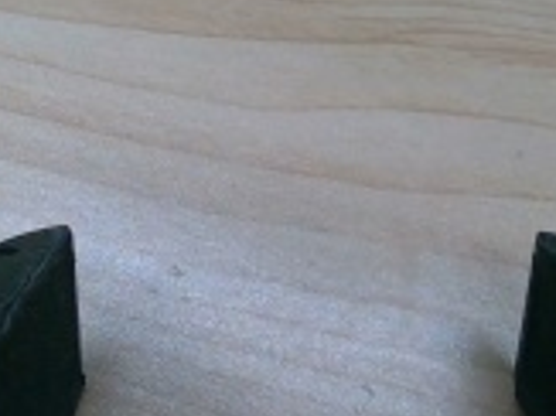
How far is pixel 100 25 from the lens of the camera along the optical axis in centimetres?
13.9

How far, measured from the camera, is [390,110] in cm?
13.2

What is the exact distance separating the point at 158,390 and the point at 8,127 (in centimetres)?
5.4

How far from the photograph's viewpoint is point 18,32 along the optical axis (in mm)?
137

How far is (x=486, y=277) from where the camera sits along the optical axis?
0.379ft

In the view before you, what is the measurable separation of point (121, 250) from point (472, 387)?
0.056m

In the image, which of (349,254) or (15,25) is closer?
(349,254)

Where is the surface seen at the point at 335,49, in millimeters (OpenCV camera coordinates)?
(10, -29, 139)

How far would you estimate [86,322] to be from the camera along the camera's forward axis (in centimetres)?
10.7

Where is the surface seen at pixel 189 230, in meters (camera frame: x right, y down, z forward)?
(-0.014, 0.004, 0.117)

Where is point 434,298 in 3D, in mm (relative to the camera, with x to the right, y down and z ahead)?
(24, 14, 113)

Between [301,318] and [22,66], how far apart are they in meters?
0.069

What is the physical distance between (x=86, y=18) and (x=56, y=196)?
40 mm

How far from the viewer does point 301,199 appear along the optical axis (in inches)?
4.76

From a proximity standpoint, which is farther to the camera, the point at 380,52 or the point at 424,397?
the point at 380,52

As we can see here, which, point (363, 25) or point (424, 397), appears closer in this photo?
point (424, 397)

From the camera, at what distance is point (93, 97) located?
13.0 cm

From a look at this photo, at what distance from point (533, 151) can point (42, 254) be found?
8.6 cm

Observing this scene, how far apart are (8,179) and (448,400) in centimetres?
7.7

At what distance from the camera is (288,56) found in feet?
0.451

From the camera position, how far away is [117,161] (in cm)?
12.3
